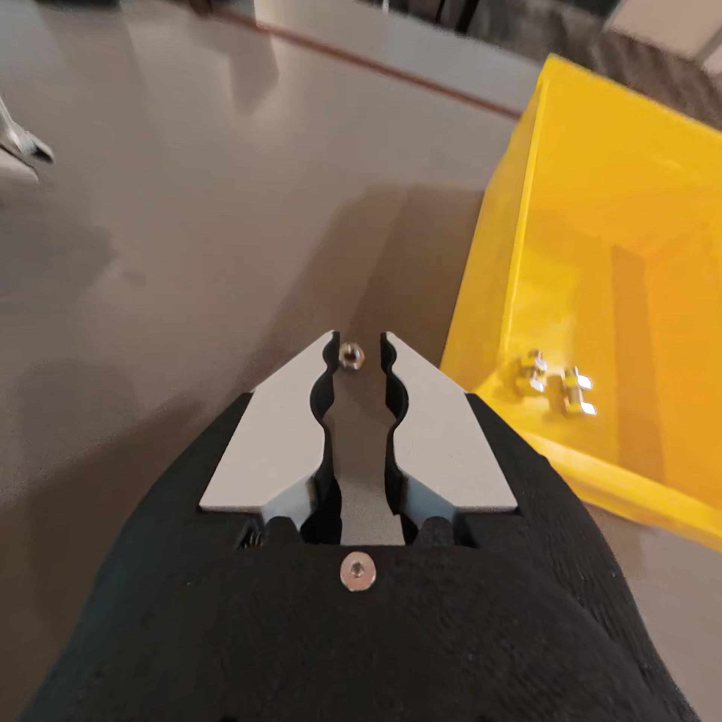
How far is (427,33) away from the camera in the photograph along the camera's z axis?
438 mm

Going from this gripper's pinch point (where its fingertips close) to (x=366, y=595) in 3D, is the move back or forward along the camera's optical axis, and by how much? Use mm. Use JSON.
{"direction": "back", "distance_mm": 106}

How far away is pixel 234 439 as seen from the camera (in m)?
0.080

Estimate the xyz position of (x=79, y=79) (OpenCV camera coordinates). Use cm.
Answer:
(-24.8, -24.8, 26.7)

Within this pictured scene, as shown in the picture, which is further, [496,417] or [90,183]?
[90,183]

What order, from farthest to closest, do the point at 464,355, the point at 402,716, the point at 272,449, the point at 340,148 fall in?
the point at 340,148 → the point at 464,355 → the point at 272,449 → the point at 402,716

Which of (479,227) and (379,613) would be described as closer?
(379,613)

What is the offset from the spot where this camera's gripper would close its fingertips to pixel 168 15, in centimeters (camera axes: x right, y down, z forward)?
(-20.9, -36.2, 17.6)

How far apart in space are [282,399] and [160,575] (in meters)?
0.049

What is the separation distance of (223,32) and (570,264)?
452mm

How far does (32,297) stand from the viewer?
18.8cm

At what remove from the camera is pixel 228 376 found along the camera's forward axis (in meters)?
0.193

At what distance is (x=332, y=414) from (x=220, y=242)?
0.157m

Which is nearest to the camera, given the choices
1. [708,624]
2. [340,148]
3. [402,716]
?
[402,716]

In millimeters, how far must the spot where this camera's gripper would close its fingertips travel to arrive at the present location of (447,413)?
76

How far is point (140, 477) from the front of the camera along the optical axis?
16.3cm

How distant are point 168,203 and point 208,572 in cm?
27.3

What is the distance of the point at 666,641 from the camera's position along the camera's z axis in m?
0.184

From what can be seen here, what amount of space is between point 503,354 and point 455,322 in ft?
0.371

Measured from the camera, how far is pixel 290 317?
8.59 inches

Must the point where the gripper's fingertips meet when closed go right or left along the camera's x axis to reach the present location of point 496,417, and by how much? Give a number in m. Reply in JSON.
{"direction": "right", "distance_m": 0.039}

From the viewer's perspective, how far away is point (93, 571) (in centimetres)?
14.5

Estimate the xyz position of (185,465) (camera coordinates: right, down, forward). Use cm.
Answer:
(-4.2, 2.5, 7.3)

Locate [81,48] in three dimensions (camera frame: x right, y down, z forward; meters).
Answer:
(-0.260, -0.291, 0.283)

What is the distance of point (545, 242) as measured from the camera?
0.993 ft

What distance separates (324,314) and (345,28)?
439 millimetres

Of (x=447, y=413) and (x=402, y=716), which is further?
(x=447, y=413)
